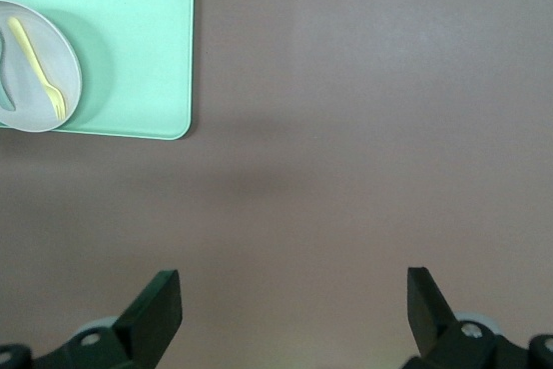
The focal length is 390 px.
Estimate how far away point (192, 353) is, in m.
0.688
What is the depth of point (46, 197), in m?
0.644
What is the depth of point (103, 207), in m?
0.645
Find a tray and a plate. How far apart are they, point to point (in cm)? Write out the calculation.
Tray: at (127, 43), depth ≈ 59.4 cm
Plate: at (28, 91), depth ≈ 60.5 cm
Gap across the image ≈ 17.8 cm
Depth gap = 60.5 - 59.4 = 1.1 cm
Total distance = sqrt(gap across the image^2 + depth gap^2) = sqrt(17.8^2 + 1.1^2) = 17.8 cm
